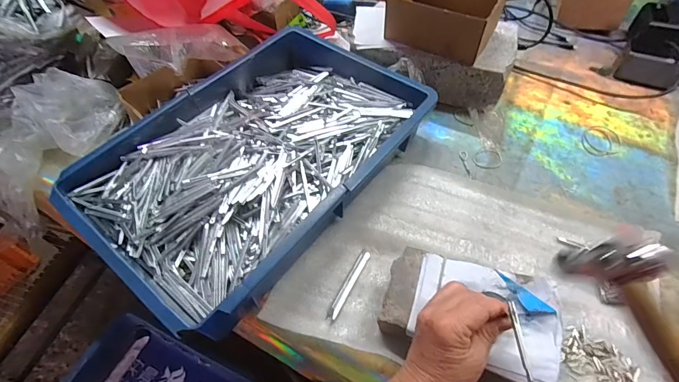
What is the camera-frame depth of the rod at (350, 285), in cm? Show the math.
Edges: (367, 250), (329, 319)
True size across the view: about 9.2 cm
Size in pixels = sqrt((367 - 329)^2 + (319 - 250)^2) = 79 px
Focal length: about 360 px
Distance from the camera = focal length * true size / size in pixels = 360 * 9.2 / 79 = 41.9 cm
